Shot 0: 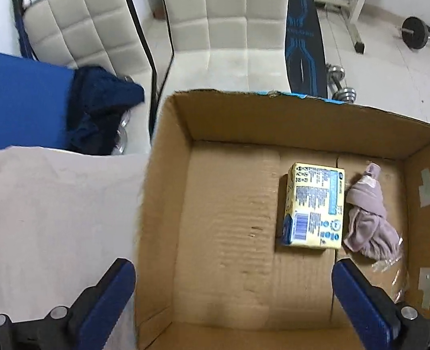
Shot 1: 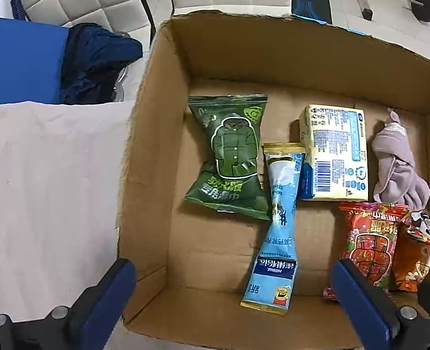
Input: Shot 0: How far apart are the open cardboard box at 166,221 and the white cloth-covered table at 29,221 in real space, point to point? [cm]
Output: 26.2 centimeters.
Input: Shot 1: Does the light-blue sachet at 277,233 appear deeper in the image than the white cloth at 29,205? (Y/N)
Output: N.
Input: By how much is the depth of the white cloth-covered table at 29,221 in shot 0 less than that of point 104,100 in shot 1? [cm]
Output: 29.9 centimeters.
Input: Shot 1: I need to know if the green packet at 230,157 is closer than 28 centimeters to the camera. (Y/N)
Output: Y.
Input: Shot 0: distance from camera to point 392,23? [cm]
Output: 136.0 centimeters.
